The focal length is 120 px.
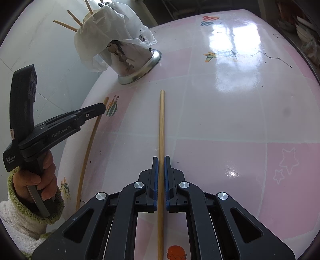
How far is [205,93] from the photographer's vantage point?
0.144 meters

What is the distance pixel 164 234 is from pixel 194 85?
0.609ft

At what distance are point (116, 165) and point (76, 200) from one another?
0.140 meters

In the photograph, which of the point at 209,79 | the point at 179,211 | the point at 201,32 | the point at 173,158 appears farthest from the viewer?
the point at 201,32

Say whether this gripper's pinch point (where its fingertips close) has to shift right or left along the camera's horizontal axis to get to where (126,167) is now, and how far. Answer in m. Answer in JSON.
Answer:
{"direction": "left", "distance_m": 0.050}

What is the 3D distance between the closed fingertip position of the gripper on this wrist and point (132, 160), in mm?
47

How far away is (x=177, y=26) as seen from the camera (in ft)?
0.995

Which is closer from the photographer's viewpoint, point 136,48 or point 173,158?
point 173,158

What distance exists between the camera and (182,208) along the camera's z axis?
2.61 inches

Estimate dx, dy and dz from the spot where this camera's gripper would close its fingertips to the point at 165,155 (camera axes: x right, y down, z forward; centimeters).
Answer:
(0.1, -1.0, 0.4)

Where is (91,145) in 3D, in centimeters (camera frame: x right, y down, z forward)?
(-14.1, 2.8, 21.1)

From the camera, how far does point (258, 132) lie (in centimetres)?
9.5

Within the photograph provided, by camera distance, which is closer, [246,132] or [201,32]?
[246,132]

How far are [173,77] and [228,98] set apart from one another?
0.317 ft

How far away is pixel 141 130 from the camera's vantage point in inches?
6.51

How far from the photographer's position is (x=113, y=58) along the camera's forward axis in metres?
0.189

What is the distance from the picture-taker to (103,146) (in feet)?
0.631

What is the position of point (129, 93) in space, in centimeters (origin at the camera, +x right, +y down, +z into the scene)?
(-6.7, -7.4, 22.3)

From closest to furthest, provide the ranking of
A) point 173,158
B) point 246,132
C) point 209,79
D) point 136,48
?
point 246,132
point 173,158
point 209,79
point 136,48

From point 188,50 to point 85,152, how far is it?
11.57 inches

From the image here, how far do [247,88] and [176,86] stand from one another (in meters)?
0.099

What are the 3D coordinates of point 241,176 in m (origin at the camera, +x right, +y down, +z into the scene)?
(0.070, 0.040, 0.089)

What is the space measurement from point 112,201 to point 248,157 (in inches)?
4.63

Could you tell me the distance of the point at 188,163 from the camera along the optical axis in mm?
118

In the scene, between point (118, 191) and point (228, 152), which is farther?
point (118, 191)

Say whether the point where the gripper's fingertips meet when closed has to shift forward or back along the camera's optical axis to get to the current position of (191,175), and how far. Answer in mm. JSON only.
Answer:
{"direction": "back", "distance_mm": 18}

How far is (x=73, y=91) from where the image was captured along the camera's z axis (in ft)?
1.587
